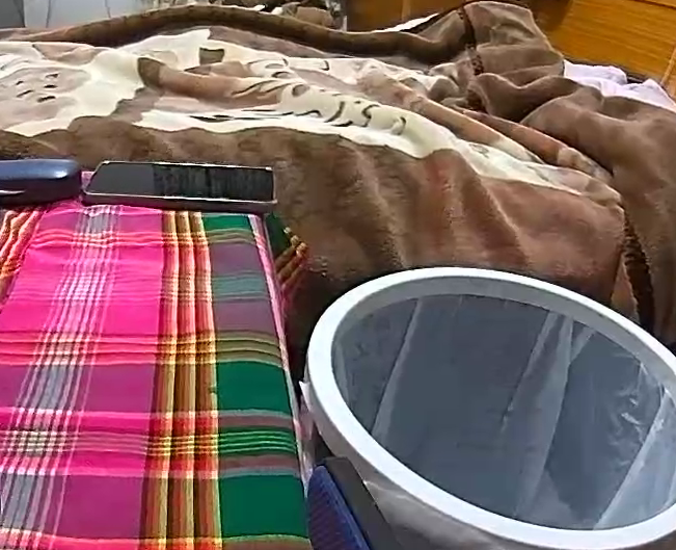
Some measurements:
Could you estimate how much farther the lined white bin near x=516, y=416 is from the camera than the spot at pixel x=114, y=539? -> 22.8 cm
checking depth order, the spot at pixel x=12, y=356 or the spot at pixel x=595, y=524 nearer the camera? -> the spot at pixel x=12, y=356
How far apart, point to point, are the lined white bin near x=516, y=416 and the spot at pixel x=667, y=369? -> 11.9 cm
distance camera the spot at pixel x=76, y=42 -> 151.2 cm
For this image, determine the depth of the spot at pixel x=433, y=62. -> 159.9 cm
